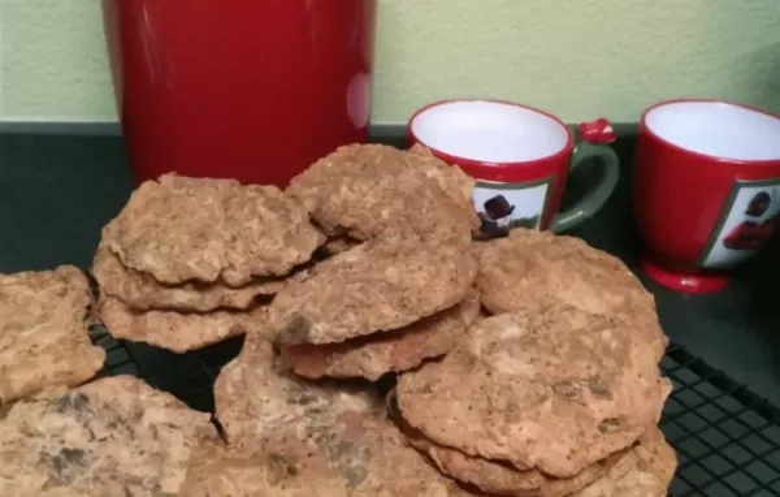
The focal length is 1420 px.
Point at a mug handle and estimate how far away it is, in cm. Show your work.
Position in the image: (607, 184)
Opposite edges: (573, 227), (607, 121)
Apparent size = √((607 − 573)² + (227 − 121)²) = 111 px
Real size ≈ 5.8 cm
Distance from the camera = focal length × real size / apparent size = 1420 × 5.8 / 111 = 74.2 cm
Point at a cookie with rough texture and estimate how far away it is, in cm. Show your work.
Position in the image: (538, 390)
Opposite edges: (398, 401), (668, 383)
Apparent size = √((668 − 398)² + (401 − 383)²) = 271 px
Real size ≈ 10.8 cm
Distance from the camera = focal length × real size / apparent size = 1420 × 10.8 / 271 = 56.6 cm
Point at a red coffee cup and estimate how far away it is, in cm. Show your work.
Position in the image: (515, 160)
Opposite edges: (411, 119), (609, 194)
Apparent size = √((609 − 411)² + (194 − 119)²) = 212 px
Real size ≈ 11.1 cm
Distance from the camera = focal length × real size / apparent size = 1420 × 11.1 / 212 = 74.3 cm
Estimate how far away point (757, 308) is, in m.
0.767
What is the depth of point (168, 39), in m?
0.662
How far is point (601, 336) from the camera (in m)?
0.588
